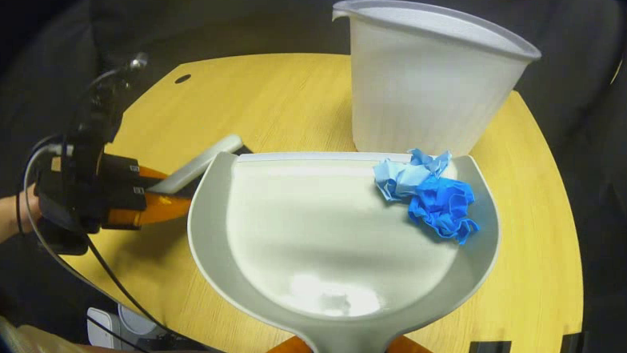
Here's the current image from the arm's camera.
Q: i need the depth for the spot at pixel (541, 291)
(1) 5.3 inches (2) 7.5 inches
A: (2) 7.5 inches
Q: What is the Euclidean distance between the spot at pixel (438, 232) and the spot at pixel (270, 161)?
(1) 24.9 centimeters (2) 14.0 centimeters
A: (2) 14.0 centimeters
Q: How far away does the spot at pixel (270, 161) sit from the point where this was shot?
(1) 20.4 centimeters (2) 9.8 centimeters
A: (1) 20.4 centimeters
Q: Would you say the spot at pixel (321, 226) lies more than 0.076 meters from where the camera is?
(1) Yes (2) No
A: (1) Yes
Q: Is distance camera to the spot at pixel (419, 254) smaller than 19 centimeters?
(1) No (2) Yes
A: (2) Yes
